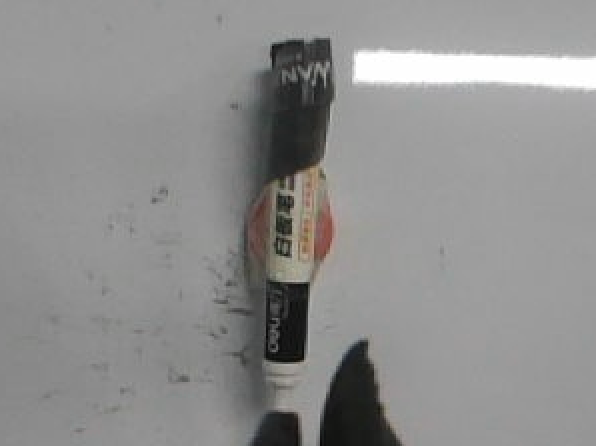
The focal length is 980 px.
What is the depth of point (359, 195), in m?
0.346
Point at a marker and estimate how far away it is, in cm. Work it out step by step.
Position in the image: (293, 203)
Edges: (289, 395), (294, 41)
Apparent size = √((294 - 289)² + (395 - 41)²) = 354 px
Physical size ≈ 11.8 cm
Distance from the camera = focal length × physical size / apparent size = 980 × 11.8 / 354 = 32.7 cm
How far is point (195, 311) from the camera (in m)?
0.350
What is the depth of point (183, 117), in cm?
33.8
